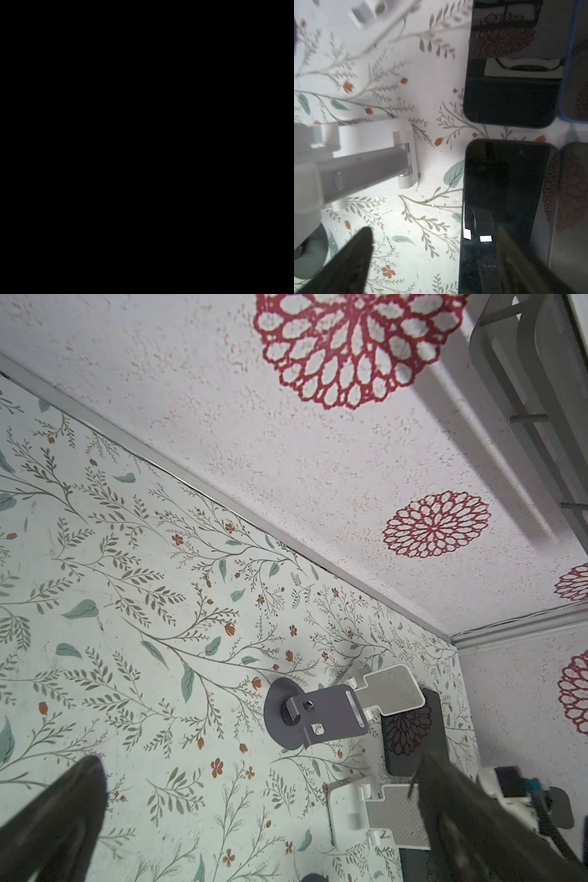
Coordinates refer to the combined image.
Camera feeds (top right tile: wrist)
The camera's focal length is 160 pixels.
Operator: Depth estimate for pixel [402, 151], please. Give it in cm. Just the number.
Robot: 12.7
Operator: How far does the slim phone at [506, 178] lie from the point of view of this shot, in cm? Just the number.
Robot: 14.1
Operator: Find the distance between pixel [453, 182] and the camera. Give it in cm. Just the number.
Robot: 15.3
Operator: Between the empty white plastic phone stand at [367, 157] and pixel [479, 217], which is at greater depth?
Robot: pixel [479, 217]
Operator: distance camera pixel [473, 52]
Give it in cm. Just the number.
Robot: 13.3
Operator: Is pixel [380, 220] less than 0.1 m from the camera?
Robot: No.
